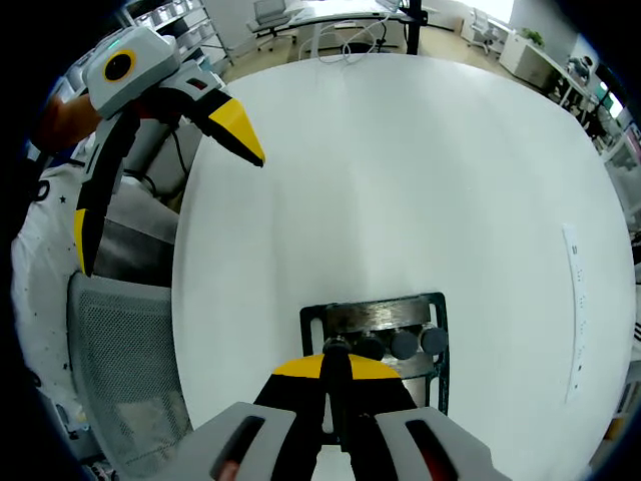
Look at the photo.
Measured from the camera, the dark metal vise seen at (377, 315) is 149 millimeters away.
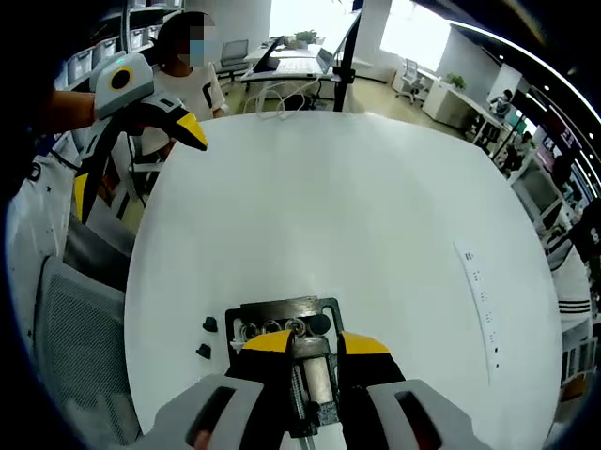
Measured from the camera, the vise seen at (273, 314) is 183 millimeters away.
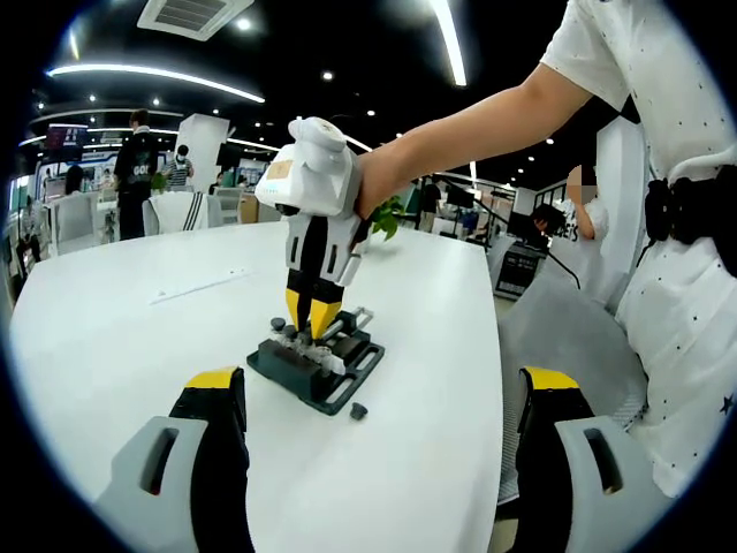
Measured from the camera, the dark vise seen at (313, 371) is 225 millimeters away.
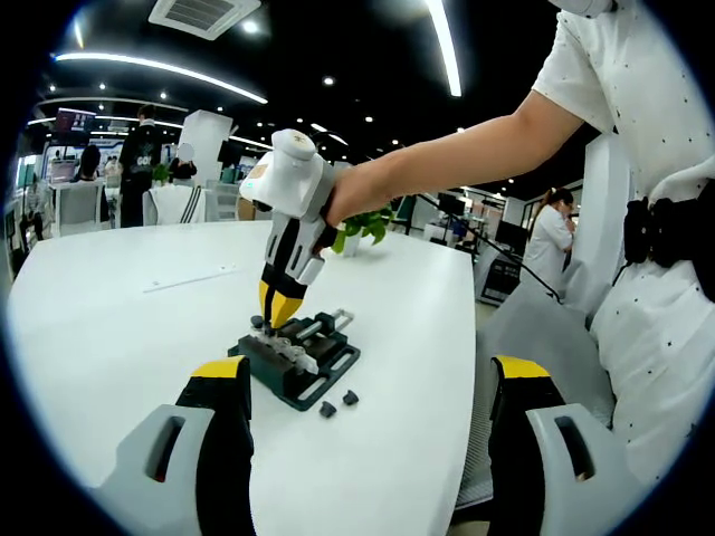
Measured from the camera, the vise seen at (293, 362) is 240 millimeters away.
